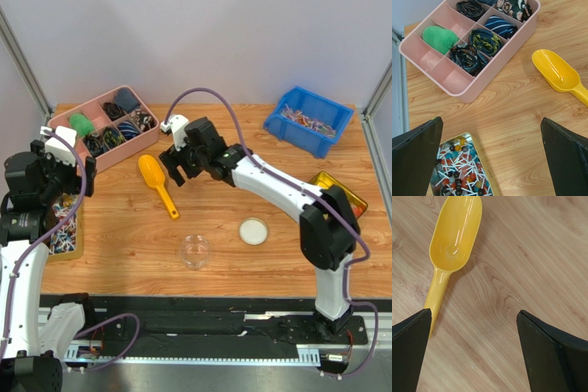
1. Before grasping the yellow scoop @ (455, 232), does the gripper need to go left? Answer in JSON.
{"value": true}
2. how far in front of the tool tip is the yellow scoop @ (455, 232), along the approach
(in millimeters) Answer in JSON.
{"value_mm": 152}
